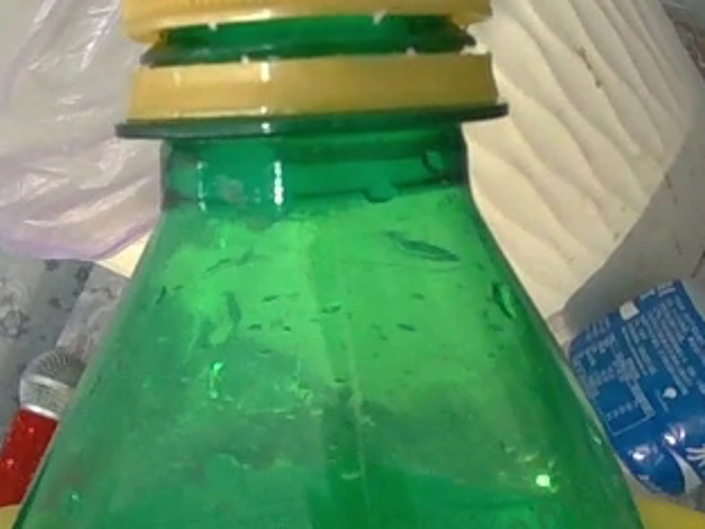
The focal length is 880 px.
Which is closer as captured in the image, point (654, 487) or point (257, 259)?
point (257, 259)

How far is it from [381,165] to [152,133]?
0.018m

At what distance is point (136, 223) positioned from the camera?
0.769 ft

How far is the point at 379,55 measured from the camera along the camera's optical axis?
0.209 feet

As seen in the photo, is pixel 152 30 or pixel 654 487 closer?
pixel 152 30

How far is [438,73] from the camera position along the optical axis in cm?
6.5

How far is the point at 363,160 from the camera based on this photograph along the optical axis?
65mm

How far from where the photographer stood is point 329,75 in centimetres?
6.2

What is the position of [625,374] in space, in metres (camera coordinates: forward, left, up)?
(0.294, -0.089, -0.036)

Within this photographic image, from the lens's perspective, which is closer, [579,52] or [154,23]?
[154,23]

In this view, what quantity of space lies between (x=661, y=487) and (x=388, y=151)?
0.268 meters

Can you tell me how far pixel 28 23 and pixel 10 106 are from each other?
1.9 centimetres

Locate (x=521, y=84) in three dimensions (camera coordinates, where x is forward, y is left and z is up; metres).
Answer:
(0.272, -0.052, 0.056)

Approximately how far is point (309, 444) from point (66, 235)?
189 millimetres

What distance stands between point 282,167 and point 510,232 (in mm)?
241

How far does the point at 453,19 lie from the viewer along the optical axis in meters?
0.068

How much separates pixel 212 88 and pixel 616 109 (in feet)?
0.872

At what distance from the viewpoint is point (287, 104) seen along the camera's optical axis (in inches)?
2.44

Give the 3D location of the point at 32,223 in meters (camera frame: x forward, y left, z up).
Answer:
(0.227, 0.084, 0.011)

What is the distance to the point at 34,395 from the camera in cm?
59.7

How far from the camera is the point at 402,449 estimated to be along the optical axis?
6.1 cm
